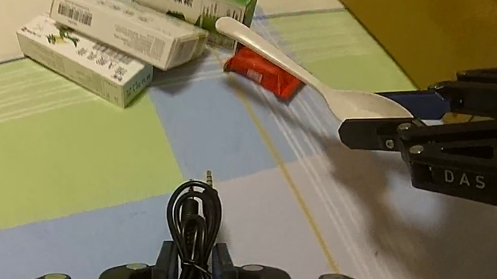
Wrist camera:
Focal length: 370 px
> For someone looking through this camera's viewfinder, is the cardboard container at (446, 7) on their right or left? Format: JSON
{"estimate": "right"}
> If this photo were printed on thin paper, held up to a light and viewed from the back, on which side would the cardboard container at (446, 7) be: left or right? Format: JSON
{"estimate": "left"}
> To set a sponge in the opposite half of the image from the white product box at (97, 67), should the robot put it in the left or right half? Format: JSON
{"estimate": "right"}
